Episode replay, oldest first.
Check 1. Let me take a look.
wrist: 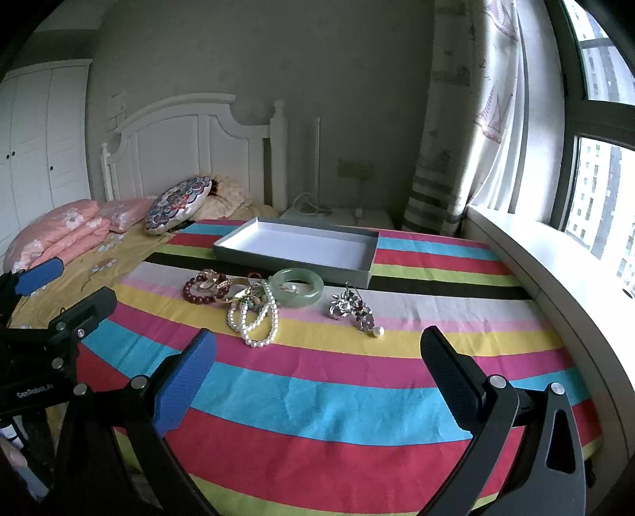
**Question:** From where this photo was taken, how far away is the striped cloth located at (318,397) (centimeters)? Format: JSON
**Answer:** {"answer_cm": 21.6}

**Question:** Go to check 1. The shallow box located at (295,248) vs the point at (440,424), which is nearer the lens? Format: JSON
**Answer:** {"answer": "point at (440,424)"}

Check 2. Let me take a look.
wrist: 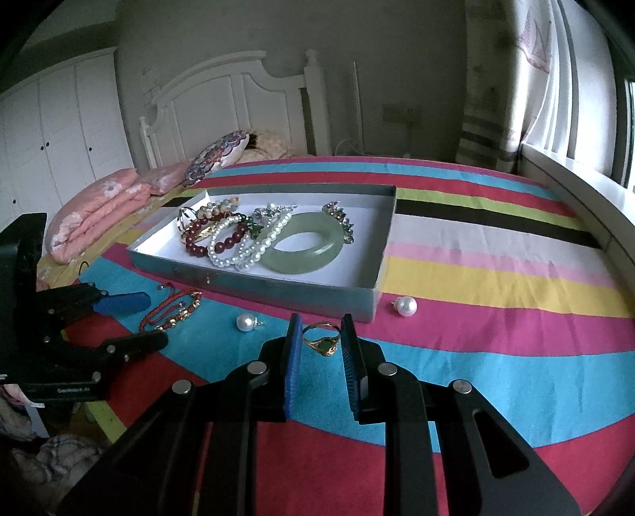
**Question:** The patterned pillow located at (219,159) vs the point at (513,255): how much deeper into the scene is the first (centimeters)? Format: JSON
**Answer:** {"answer_cm": 68.5}

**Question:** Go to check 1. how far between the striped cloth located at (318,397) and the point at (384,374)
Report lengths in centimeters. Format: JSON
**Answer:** {"answer_cm": 7.6}

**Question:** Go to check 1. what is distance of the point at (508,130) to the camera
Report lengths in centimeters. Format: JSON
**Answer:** {"answer_cm": 49.7}

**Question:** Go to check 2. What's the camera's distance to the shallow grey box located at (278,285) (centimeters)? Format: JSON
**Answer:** {"answer_cm": 16.2}

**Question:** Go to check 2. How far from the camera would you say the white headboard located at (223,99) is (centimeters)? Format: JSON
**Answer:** {"answer_cm": 111.4}

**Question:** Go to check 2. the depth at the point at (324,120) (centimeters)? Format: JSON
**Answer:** {"answer_cm": 103.8}

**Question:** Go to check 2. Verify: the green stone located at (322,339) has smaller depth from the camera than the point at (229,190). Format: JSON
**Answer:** {"answer": true}

